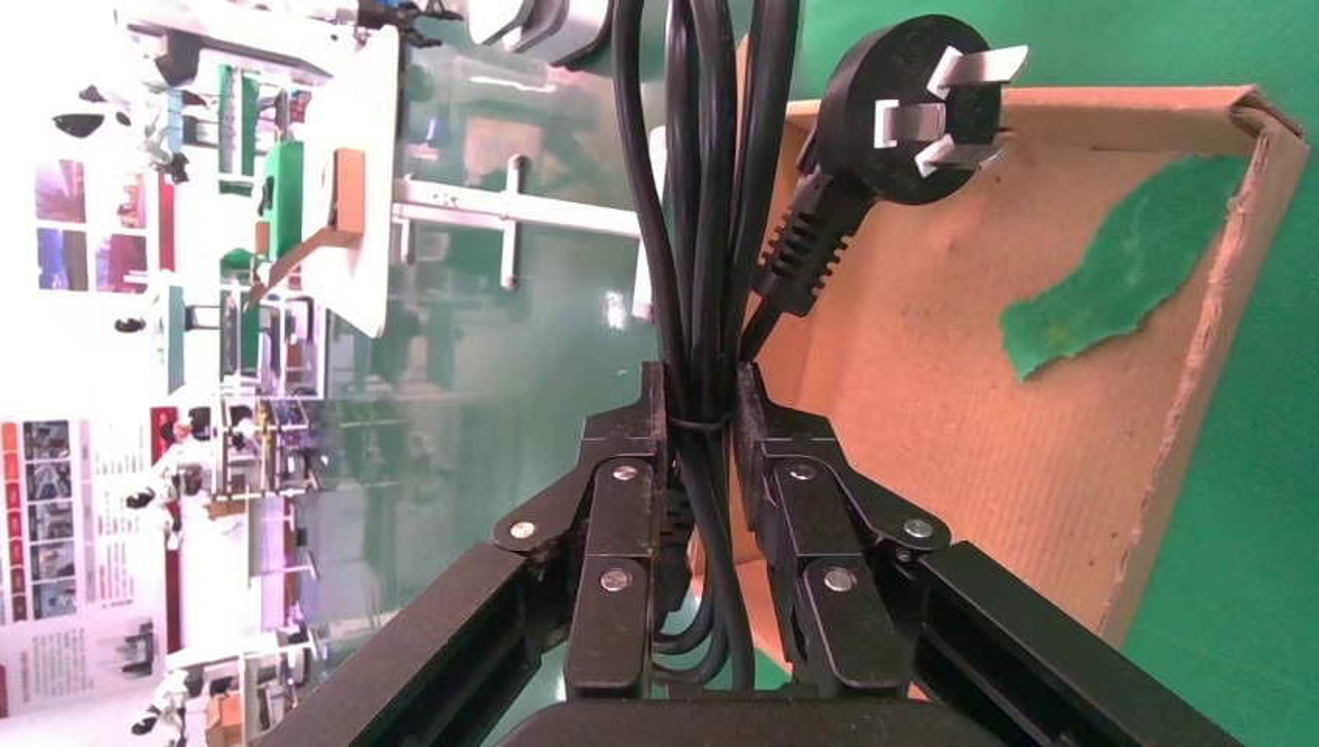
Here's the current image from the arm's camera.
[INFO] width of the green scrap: 0.034 m
